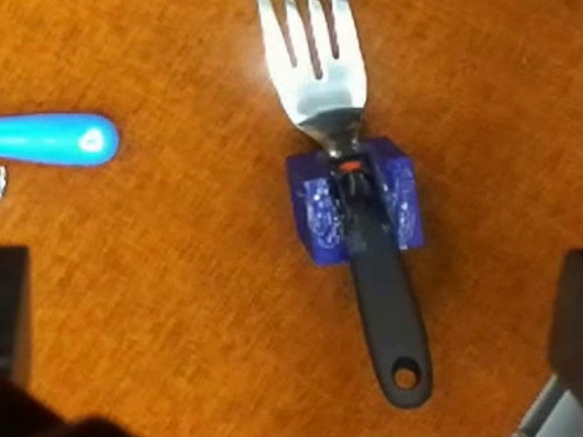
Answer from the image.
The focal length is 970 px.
Input: Distance of the point at 279,84 from the lens, in centimetres? A rough figure will do. Number only.
Output: 48
Input: What is the distance between the camera and the point at 411,62, in centimetres? A rough figure will do. Number only.
Output: 50
Input: Estimate depth: the point at 559,357. (in centimetres) A rough figure will do. Number only.
Output: 17
Input: Guess how far the point at 379,300 is from the lens. (in centimetres) A rough figure will do. Number only.
Output: 44
Input: What is the depth value of the point at 144,28, in centimetres? A rough figure will do. Number only.
Output: 47
Input: Tell me if the point at 183,423 is nearer to the camera than 90 centimeters. Return a boolean.
Output: True
Input: Check: the point at 82,216 nearer than 40 centimeters to camera? Return a boolean.
Output: False
